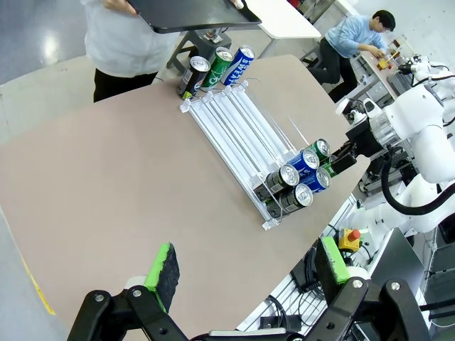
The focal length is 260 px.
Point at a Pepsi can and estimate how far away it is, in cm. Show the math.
Position in the image: (318, 180)
Edge pixels: (311, 173), (322, 190)
Span in the image = √((322 − 311)² + (190 − 173)²) = 20 px
Physical span ≈ 4.7 cm
Depth = focal length × physical span ÷ span in the image = 260 × 4.7 ÷ 20 = 61.1 cm
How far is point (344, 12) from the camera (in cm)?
294.3
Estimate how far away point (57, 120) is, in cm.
47.6
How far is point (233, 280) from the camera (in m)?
0.529
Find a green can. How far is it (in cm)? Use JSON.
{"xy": [223, 56], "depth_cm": 60.1}
